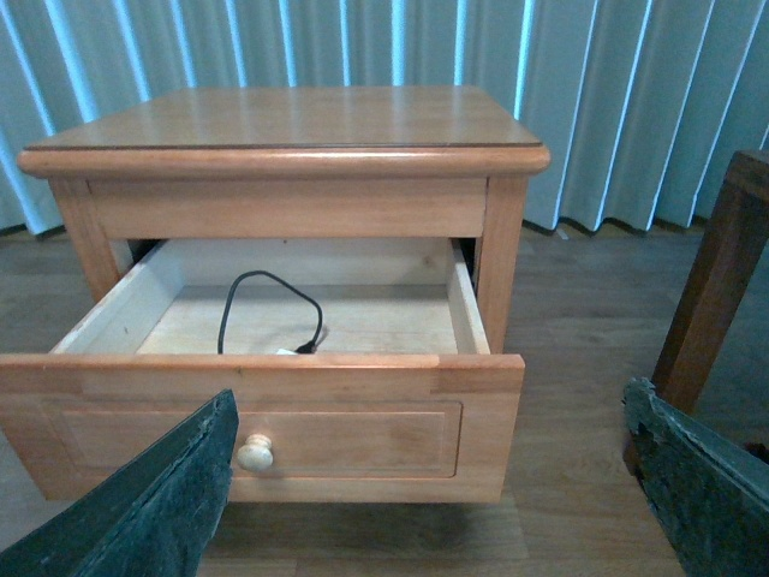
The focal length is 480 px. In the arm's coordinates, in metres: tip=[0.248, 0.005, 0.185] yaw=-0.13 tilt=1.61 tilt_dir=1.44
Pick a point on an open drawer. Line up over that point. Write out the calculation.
Open drawer: pixel (362, 421)
Spot straight below the gripper: below the image
Gap right in the image ≈ -0.028 m
Gap up in the image ≈ 0.176 m
Image right, in the arm's axes = (cos(yaw), sin(yaw)) = (cos(-0.13), sin(-0.13)) = (0.992, -0.130)
Image up, in the arm's axes = (-sin(yaw), cos(yaw)) = (0.130, 0.992)
Move = gap right × image right + gap up × image up = -0.028 × (0.992, -0.130) + 0.176 × (0.130, 0.992) = (-0.005, 0.178) m
Target = tip + move = (0.248, 0.005) + (-0.005, 0.178) = (0.243, 0.183) m
Length of the move = √((-0.005)² + 0.178²) = 0.178 m
Lined up to begin with (within 0.02 m)? 0.178 ≥ 0.02, so no
